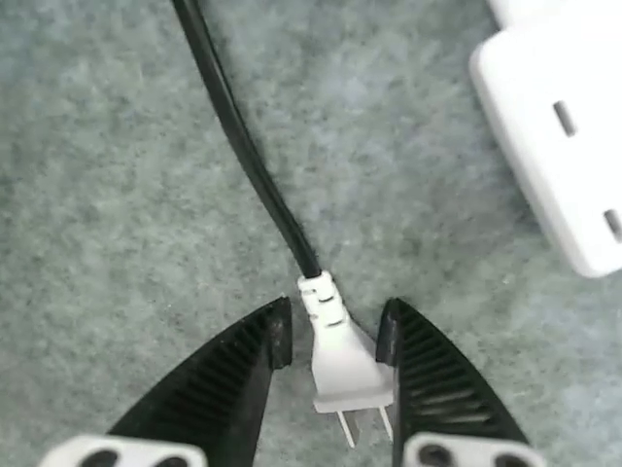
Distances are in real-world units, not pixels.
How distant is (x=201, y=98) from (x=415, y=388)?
0.259 feet

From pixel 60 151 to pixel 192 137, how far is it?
3.5 cm

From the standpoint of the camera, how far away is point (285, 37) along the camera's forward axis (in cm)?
9.6

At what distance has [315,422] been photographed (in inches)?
5.86

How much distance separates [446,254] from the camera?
11.7 cm

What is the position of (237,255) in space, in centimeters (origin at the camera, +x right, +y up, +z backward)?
(-1.9, -0.7, -12.2)

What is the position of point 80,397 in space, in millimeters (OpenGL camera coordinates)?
(-78, -59, -154)

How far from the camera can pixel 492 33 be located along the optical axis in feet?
0.30

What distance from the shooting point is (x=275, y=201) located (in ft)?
0.36

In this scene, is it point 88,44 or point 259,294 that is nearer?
point 88,44

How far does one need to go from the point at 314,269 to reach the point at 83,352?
0.272 ft

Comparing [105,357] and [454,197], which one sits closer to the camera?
[454,197]

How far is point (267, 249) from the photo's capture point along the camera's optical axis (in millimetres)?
120

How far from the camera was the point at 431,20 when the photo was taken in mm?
91

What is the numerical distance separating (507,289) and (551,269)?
0.039 ft

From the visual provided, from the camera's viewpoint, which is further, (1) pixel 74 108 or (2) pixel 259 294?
(2) pixel 259 294

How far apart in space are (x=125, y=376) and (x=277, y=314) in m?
0.06

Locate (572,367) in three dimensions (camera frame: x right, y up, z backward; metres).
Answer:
(0.078, -0.041, -0.129)

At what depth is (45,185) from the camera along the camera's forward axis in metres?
0.12

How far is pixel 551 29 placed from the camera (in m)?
0.09

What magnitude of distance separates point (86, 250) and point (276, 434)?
0.289 ft
